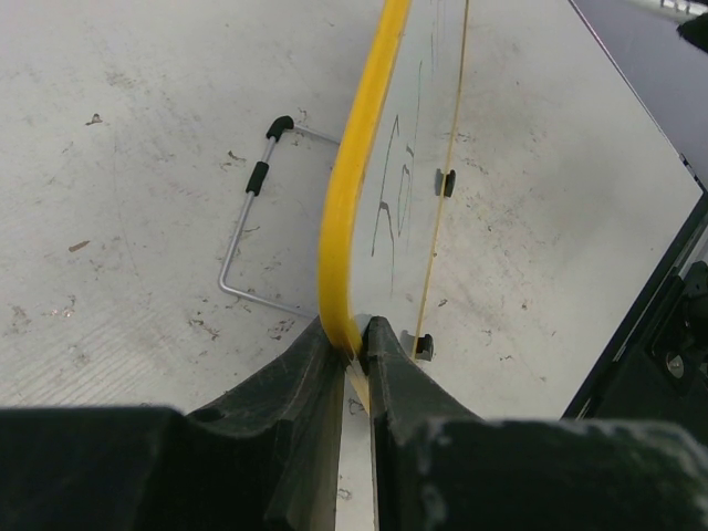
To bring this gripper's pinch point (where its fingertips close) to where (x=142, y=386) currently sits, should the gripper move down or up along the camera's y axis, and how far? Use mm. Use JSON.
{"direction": "down", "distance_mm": 55}

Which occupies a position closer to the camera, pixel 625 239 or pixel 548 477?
pixel 548 477

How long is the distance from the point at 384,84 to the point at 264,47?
348mm

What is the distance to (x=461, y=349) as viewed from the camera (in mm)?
405

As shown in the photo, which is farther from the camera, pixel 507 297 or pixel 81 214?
pixel 507 297

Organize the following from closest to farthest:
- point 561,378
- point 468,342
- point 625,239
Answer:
point 468,342 < point 561,378 < point 625,239

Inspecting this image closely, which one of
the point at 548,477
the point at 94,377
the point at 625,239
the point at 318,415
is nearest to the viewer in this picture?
the point at 548,477

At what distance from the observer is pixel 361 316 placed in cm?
11.7

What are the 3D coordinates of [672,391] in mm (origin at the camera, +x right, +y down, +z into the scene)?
(349, 138, 507)

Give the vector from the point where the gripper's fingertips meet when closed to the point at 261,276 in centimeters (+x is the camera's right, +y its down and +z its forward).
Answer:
(-6.6, -1.1, 19.9)

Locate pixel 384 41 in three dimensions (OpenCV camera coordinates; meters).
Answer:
(0.007, -0.052, 0.112)

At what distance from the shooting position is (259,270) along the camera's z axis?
34.9 cm

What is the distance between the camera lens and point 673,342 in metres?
0.53

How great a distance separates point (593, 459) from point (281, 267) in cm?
33.3

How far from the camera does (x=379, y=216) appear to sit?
0.13 metres

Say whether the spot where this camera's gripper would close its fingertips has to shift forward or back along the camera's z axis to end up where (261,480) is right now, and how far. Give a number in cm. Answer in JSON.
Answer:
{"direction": "back", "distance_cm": 9.4}

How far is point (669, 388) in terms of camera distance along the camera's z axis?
50.6 centimetres

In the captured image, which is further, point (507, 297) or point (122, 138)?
point (507, 297)

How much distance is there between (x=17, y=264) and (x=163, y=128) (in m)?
0.13

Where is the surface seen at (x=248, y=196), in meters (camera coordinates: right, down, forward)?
(-0.079, -0.052, 0.363)

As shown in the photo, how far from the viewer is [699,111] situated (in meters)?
0.70

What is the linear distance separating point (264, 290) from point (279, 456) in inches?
11.34

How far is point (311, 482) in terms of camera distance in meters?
0.09

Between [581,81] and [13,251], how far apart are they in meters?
0.64

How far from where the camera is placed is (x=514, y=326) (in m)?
0.44

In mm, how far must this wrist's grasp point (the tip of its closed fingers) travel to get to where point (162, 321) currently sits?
204

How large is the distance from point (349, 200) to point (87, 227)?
275mm
